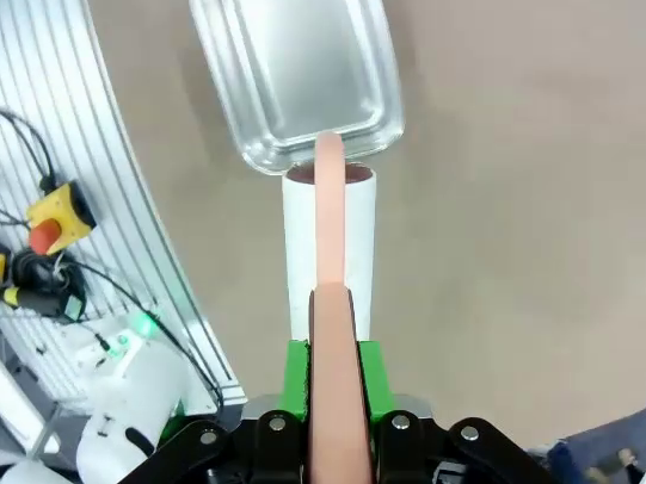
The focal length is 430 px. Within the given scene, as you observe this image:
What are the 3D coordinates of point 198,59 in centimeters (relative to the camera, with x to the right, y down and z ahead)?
(-10.9, -16.0, 34.7)

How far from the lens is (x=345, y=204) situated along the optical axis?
0.617 feet

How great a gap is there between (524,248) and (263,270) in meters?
0.27

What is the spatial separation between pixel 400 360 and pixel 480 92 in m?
0.30

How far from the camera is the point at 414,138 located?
371 millimetres

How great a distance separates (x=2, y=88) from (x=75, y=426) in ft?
2.40

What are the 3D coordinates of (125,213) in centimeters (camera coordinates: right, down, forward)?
(-28.1, -4.2, 57.7)

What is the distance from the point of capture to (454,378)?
1.612ft

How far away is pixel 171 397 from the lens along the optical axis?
638 millimetres

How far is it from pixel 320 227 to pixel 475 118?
24.9 cm

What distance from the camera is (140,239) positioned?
59.3cm

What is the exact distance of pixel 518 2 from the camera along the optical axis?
0.31 meters

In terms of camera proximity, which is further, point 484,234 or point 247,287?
point 247,287

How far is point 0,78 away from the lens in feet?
1.58

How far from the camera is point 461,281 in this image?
0.43 metres

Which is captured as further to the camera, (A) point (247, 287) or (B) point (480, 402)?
(B) point (480, 402)

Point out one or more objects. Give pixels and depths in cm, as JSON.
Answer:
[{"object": "roller", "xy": [328, 246], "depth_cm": 17.9}]

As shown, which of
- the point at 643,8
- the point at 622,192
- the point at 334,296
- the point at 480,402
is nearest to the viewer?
the point at 334,296
